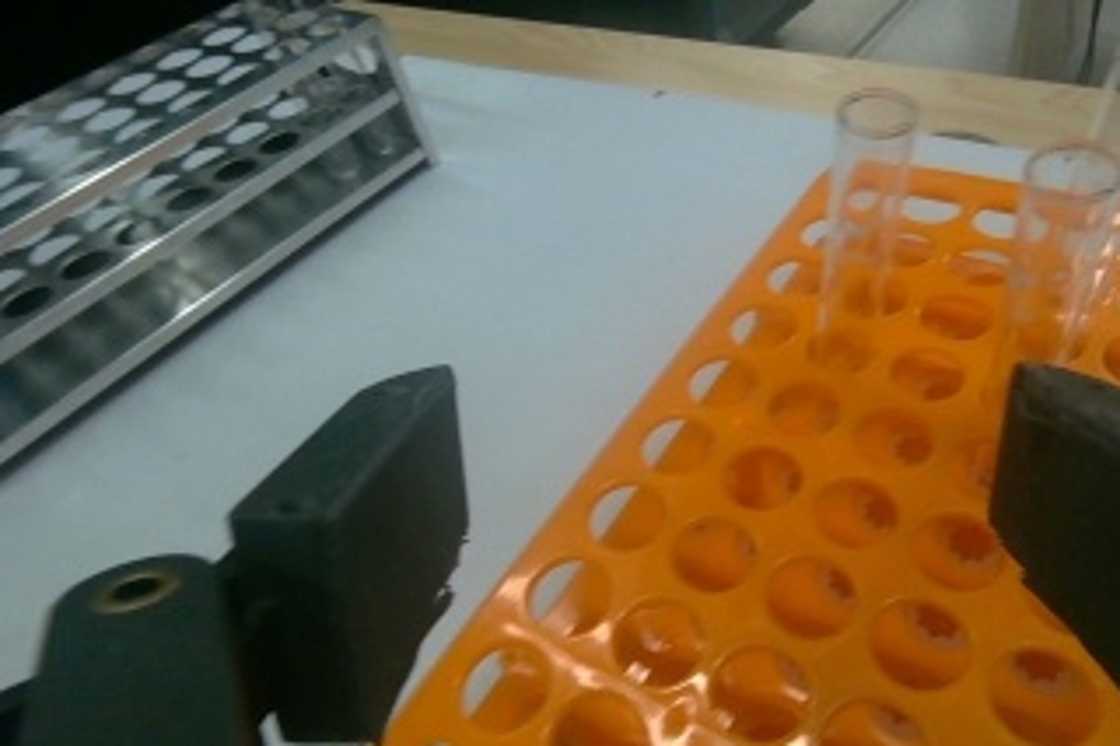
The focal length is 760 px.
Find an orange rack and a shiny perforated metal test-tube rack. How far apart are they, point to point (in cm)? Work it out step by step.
Orange rack: at (761, 656), depth ≈ 14.7 cm
Shiny perforated metal test-tube rack: at (127, 197), depth ≈ 30.0 cm
Offset in the image plane ≈ 27.0 cm
Depth offset = 30.0 − 14.7 = 15.3 cm
Total distance = √(offset in the image plane² + depth offset²) = √(27.0² + 15.3²) = 31.0 cm
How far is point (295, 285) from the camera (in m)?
0.334
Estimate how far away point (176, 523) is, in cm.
25.4
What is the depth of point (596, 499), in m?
0.178
